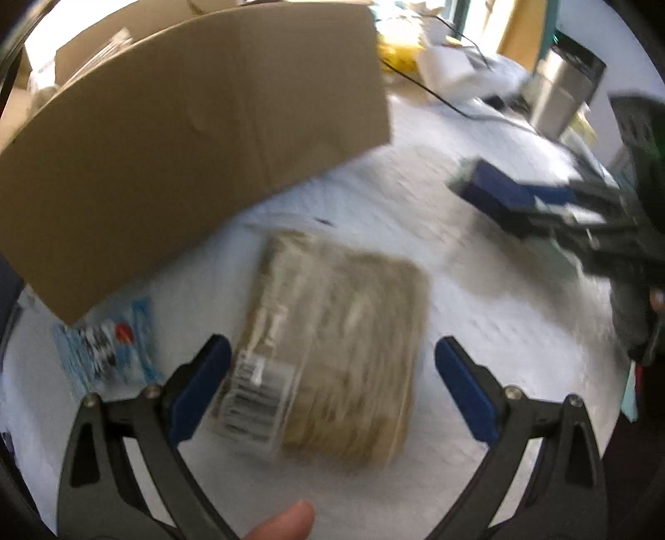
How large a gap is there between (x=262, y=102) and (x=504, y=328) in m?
0.20

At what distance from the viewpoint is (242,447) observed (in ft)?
0.32

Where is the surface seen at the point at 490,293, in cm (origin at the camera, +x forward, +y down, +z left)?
(14.0, 1.6, -10.4)

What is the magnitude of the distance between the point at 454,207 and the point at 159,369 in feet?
0.74

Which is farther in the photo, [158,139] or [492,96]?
[492,96]

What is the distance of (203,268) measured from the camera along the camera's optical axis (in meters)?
0.14

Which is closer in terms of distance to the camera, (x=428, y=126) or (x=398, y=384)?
(x=398, y=384)

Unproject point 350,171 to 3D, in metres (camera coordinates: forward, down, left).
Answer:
(0.184, -0.074, -0.017)

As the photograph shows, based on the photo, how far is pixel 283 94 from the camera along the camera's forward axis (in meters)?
0.12

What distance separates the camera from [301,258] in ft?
0.47

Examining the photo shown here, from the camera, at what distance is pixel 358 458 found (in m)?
0.10

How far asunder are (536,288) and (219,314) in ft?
0.70

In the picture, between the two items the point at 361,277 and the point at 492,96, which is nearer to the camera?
the point at 361,277

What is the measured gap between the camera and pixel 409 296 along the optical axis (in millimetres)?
136

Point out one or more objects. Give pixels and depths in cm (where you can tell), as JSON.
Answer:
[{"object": "clear-wrapped tan snack pack", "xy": [332, 344]}, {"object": "cardboard box", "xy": [187, 137], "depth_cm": 10.1}]

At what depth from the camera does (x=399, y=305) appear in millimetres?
134

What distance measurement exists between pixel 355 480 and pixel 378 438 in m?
0.03

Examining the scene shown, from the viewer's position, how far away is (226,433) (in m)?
0.10
